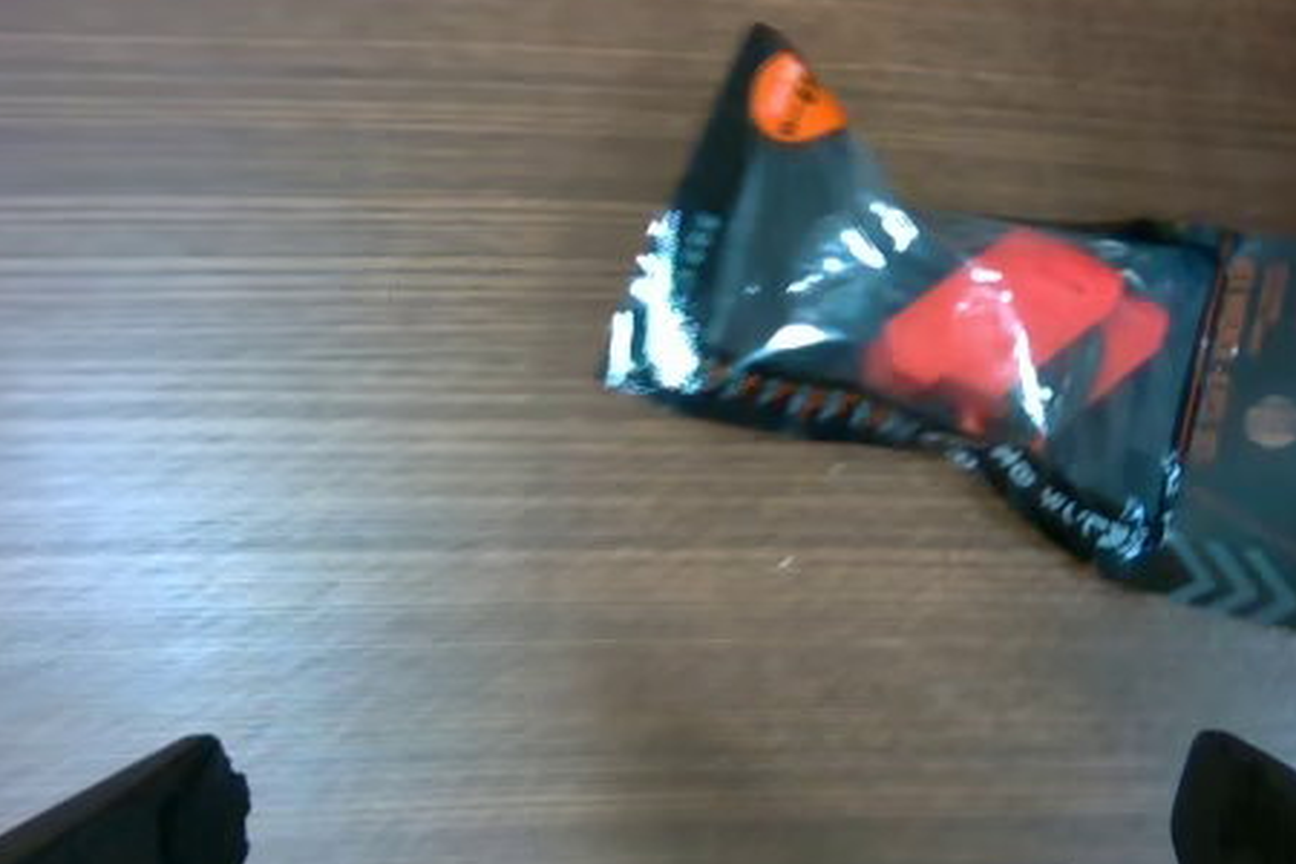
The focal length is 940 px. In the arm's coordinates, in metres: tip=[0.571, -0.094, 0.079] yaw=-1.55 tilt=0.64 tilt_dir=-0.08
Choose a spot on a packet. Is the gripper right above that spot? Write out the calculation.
Packet: pixel (1121, 364)
Going straight down, the gripper lands at: (672, 708)
Offset right in the image ≈ 0.088 m
Offset up in the image ≈ 0.068 m
Image right, in the arm's axes = (cos(yaw), sin(yaw)) = (cos(-1.55), sin(-1.55)) = (0.021, -1.000)
Image up, in the arm's axes = (-sin(yaw), cos(yaw)) = (1.000, 0.021)
Move = offset right · image right + offset up · image up = 0.088 · (0.021, -1.000) + 0.068 · (1.000, 0.021) = (0.070, -0.087) m
New position = tip + move = (0.571, -0.094) + (0.070, -0.087) = (0.641, -0.181) m
Distance to move = √(0.070² + (-0.087)²) = 0.112 m
Lined up (within 0.02 m)? 0.112 ≥ 0.02, so no
